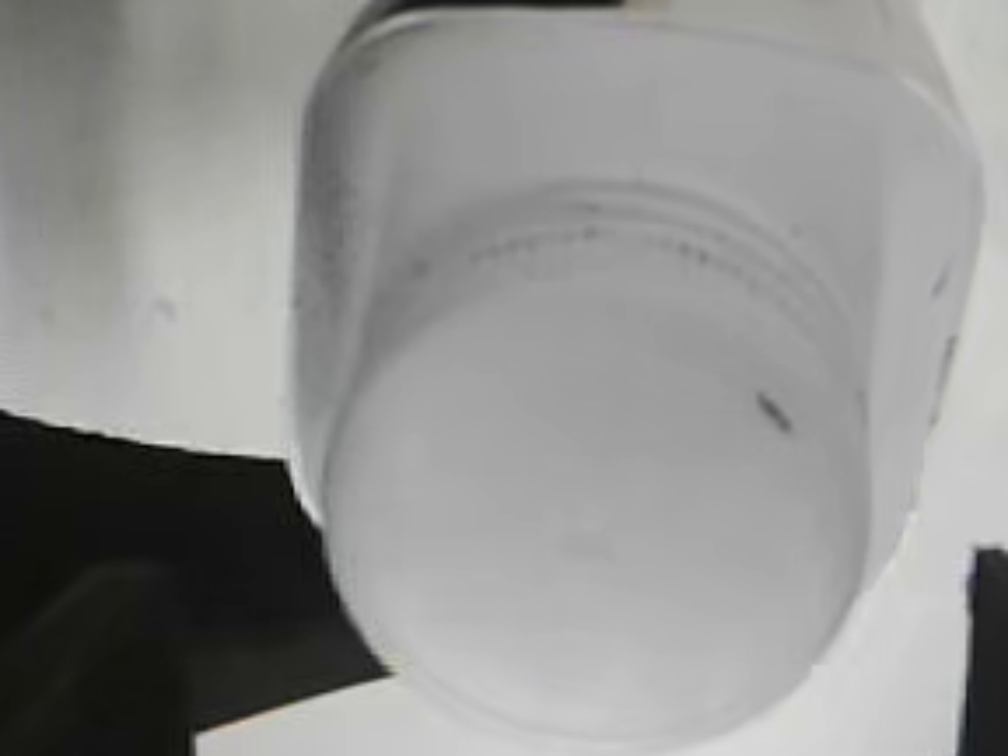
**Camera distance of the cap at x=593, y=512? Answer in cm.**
The z-distance from the camera to the cap at x=593, y=512 is 11.9 cm.

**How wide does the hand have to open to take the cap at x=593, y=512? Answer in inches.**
Side to side, the width of the cap at x=593, y=512 is about 1.5 in.

